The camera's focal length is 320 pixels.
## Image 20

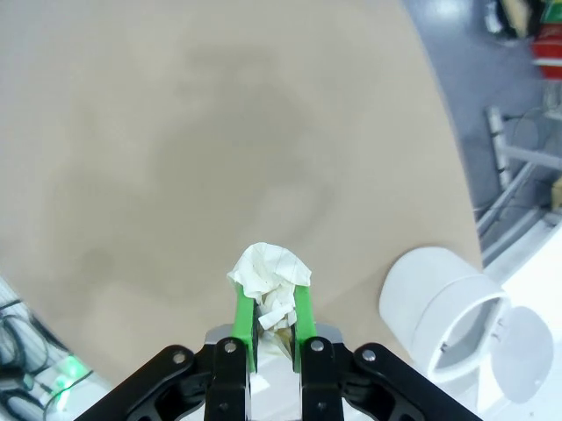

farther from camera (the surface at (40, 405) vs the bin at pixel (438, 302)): surface at (40, 405)
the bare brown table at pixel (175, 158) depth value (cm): 30.4
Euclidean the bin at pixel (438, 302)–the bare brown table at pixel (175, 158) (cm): 32.1
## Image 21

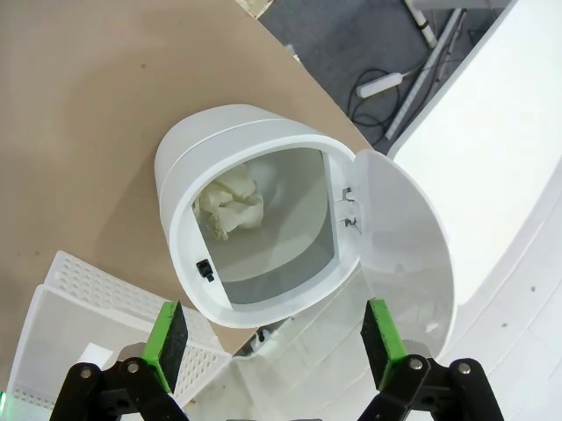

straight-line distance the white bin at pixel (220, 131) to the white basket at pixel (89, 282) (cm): 19.8
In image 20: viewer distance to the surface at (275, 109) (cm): 30.8
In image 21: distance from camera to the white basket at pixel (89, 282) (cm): 26.2
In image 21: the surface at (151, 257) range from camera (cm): 31.4
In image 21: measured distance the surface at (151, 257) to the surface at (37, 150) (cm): 16.0
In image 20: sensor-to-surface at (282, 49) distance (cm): 28.7
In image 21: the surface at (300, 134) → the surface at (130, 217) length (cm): 19.9
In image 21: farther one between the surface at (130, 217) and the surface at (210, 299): surface at (130, 217)
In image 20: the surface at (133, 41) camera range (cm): 25.2
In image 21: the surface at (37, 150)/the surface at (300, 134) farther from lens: surface at (37, 150)
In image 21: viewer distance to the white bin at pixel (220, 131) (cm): 19.1
